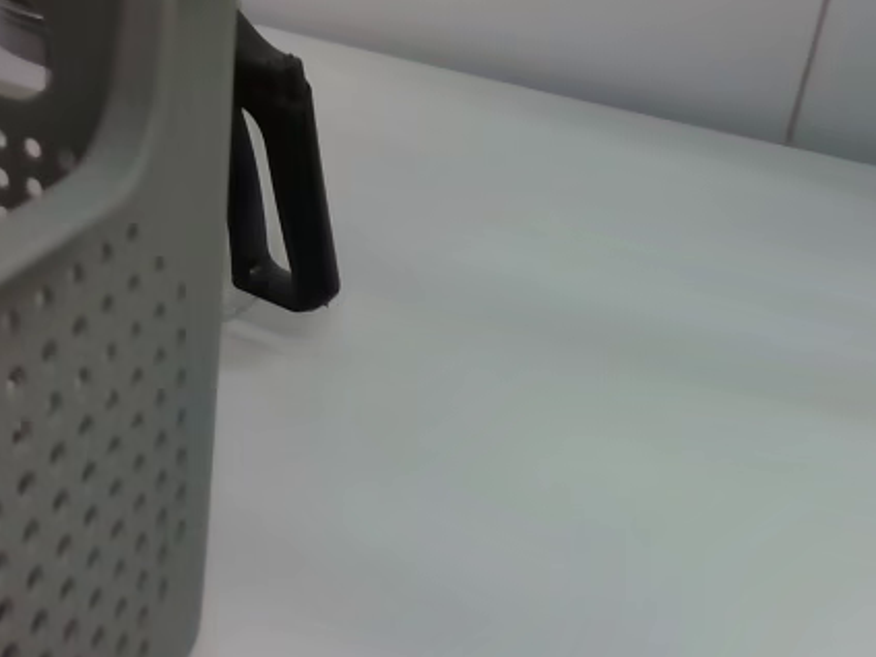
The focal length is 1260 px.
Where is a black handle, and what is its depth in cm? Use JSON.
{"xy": [271, 87], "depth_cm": 42.8}
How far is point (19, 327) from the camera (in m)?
0.20
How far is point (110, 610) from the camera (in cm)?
26.2
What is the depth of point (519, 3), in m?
0.81
